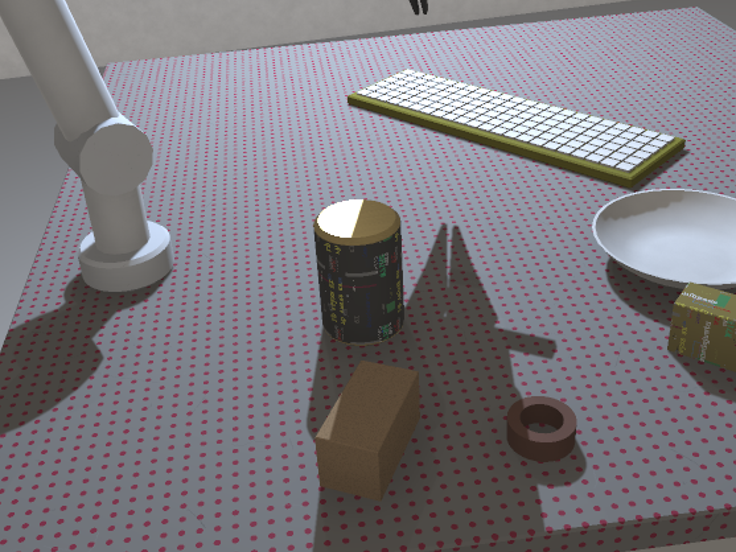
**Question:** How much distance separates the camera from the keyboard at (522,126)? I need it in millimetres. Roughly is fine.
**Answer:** 1131

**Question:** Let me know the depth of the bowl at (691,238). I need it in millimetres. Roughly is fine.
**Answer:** 908

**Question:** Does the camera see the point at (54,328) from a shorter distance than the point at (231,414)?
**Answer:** nope

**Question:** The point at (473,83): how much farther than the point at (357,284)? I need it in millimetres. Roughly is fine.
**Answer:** 550

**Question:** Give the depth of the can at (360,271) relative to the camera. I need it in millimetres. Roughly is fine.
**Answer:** 746

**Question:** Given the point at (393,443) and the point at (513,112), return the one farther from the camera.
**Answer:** point at (513,112)

